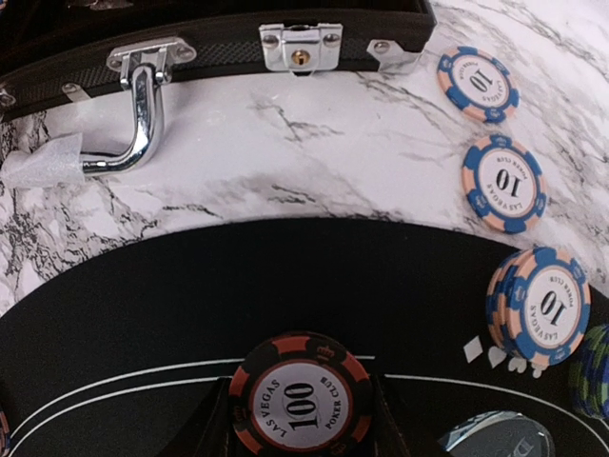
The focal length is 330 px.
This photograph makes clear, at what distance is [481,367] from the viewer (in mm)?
94

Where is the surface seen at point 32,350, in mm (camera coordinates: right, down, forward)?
(-111, 52, 100)

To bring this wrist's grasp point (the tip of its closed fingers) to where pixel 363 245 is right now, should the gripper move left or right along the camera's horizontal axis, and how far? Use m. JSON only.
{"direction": "right", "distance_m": 0.021}

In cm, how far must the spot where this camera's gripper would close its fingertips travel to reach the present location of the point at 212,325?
3.5

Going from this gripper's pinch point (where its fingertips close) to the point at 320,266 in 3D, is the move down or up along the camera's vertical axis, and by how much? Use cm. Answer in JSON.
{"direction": "up", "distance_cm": 3.9}

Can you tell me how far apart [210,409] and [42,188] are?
0.398 ft

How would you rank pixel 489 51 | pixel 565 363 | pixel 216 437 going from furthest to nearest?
pixel 489 51, pixel 565 363, pixel 216 437

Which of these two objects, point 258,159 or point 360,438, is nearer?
point 360,438

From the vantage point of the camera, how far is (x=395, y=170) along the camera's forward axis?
0.112 meters

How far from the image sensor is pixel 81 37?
0.302 ft

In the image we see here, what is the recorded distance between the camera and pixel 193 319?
0.102 meters

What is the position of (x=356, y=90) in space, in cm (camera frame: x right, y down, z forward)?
(2.3, -5.3, 12.0)

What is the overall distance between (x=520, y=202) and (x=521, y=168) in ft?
0.048

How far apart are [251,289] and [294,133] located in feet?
0.188

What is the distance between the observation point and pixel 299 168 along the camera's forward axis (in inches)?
4.48

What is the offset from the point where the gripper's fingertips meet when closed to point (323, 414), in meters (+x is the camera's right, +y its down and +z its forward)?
(0.006, -0.001, -0.015)

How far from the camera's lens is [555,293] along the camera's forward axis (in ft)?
0.279

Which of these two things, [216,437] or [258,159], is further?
[258,159]

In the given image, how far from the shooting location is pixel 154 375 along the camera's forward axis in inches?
3.86

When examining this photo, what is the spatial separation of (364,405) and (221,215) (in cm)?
7.6

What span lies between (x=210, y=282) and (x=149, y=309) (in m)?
0.025

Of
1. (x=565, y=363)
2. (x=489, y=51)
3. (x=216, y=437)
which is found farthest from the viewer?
(x=489, y=51)

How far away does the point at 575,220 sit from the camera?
106mm

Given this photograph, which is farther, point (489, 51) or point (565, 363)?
point (489, 51)

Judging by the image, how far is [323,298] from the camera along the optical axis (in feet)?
0.335

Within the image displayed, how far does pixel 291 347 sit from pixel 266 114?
0.083 m

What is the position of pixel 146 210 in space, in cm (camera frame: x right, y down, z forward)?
(-5.5, -0.6, 11.3)
